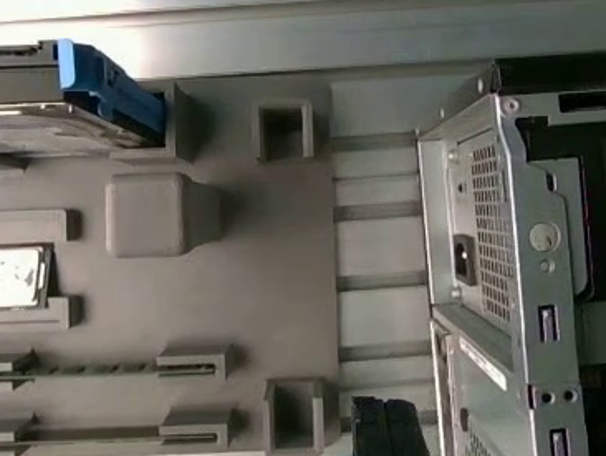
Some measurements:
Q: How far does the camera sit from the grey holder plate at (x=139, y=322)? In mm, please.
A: 372 millimetres
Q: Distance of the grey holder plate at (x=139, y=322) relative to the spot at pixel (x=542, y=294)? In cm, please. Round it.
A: 24 centimetres
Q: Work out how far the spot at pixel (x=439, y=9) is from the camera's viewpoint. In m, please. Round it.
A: 0.37 metres
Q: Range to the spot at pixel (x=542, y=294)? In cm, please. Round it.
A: 20 centimetres
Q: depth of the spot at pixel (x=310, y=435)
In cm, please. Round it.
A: 34 centimetres
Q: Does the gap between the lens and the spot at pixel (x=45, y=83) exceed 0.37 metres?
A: no
